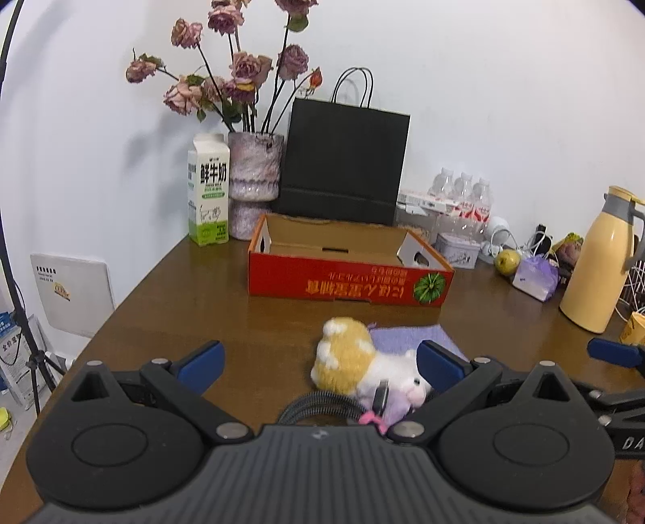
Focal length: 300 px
**Find the plush toy and give the pixel.**
<363, 360>

**Estimate how far from the lens the milk carton is.**
22.0 inches

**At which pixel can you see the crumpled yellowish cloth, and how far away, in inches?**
not in this picture

**Locate a red cardboard box with one point.**
<346, 277>

**Can the camera see the black paper bag right now?**
yes

